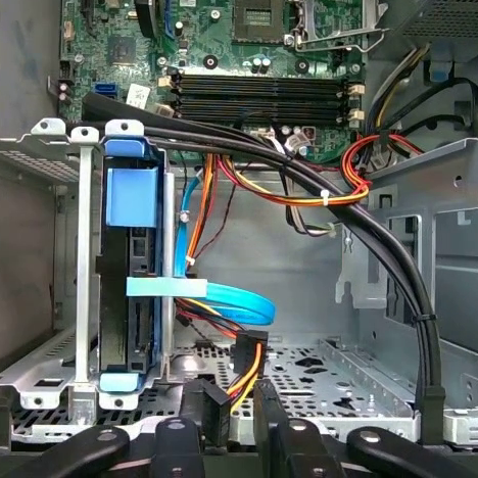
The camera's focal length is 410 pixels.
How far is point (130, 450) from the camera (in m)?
0.099
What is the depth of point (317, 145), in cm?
32.7
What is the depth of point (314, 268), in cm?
34.4
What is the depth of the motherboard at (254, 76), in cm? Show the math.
Actual size ≈ 24.3 cm
Edges: (60, 76), (363, 76)
Size in the image = 363 - 60 = 303 px
Depth = focal length × actual size / size in the image = 410 × 24.3 / 303 = 32.9 cm
